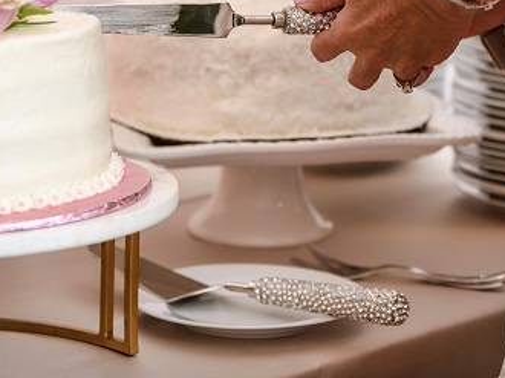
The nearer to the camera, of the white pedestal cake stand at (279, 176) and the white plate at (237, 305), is the white plate.
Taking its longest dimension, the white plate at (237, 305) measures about 0.15 meters.
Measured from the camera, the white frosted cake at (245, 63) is 1.58 meters away.
